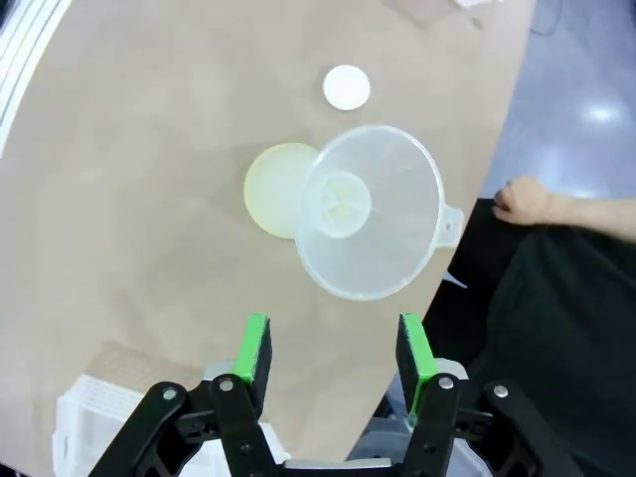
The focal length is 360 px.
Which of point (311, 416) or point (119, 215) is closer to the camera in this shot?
point (119, 215)

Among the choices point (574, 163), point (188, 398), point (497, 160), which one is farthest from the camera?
point (574, 163)

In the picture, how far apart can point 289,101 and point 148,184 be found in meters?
0.178

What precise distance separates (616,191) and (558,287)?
232.3cm

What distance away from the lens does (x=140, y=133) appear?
0.337 metres

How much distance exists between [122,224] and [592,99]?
2.561 meters

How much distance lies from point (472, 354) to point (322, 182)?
50.8cm

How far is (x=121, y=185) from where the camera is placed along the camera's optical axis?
0.342m

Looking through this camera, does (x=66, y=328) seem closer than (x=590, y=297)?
Yes

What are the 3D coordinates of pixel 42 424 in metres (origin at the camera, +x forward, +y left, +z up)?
(0.354, 0.394, -0.255)

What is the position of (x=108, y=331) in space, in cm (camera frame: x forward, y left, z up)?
(36.6, 24.8, -10.2)

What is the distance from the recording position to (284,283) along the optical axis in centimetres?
41.7

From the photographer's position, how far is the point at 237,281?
0.400m

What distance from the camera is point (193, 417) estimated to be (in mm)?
90

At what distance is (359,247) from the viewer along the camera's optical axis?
0.239 m

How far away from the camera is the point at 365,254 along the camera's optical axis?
9.17 inches

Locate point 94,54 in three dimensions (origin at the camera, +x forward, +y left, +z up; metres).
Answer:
(0.301, 0.247, 0.210)

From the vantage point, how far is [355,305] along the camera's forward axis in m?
0.448

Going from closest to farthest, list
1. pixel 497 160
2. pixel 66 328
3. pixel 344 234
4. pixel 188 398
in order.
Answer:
pixel 188 398
pixel 344 234
pixel 66 328
pixel 497 160

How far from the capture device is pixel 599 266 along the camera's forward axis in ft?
1.396

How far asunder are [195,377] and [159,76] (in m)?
0.354

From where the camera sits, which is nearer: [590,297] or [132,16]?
[132,16]

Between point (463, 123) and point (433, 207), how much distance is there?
29.4 cm
